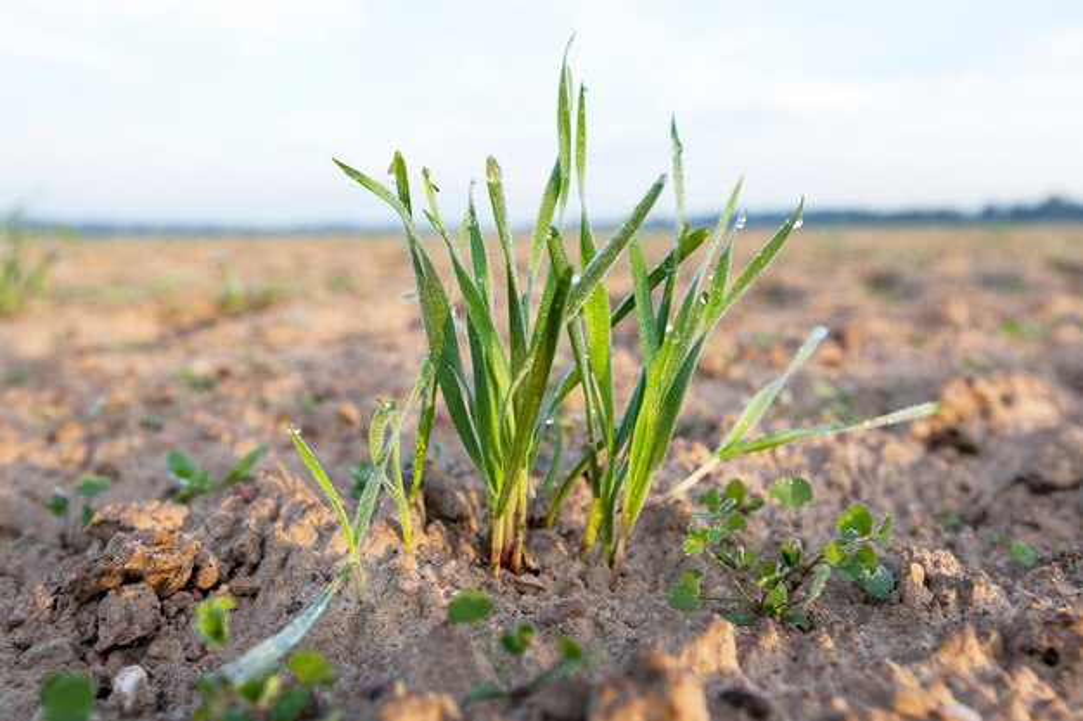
1. Depth to the green grass blade seen at (827,429), please. In mm, please.
315 mm
2. Distance of the plant stem seen at (519,524) from the lens, in mm?
338 mm
3. how far away is the tiny green sprout seen at (791,561) from the camera in this shot
In mm, please.
332 mm
4. what is distance of the clod of dirt seen at (144,566) to the camera
In mm, please.
332 mm
5. Find the distance between the tiny green sprout seen at (791,561) and the plant stem seen at (519,524). In mm, please.
70 mm
